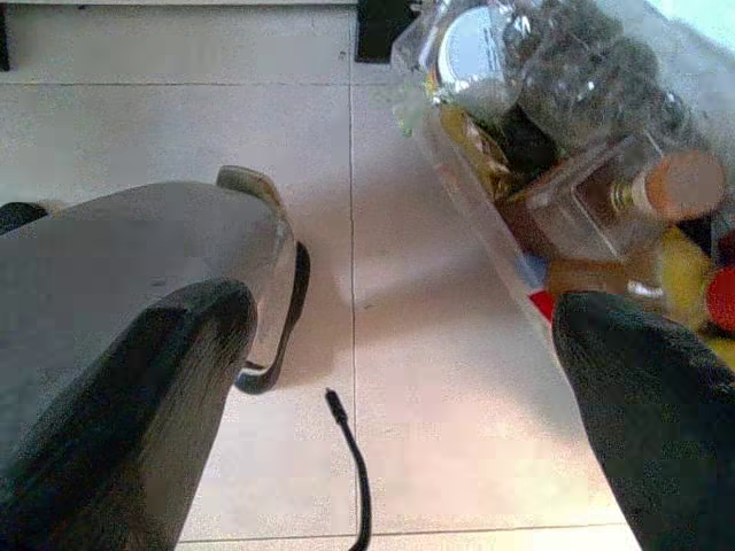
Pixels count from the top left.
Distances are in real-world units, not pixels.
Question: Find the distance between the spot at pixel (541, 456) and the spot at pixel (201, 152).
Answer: 59 centimeters.

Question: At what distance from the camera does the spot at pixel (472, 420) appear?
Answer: 60 centimeters.

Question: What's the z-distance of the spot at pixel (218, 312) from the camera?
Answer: 8 centimeters.

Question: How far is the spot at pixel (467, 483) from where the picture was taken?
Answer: 60 centimeters.

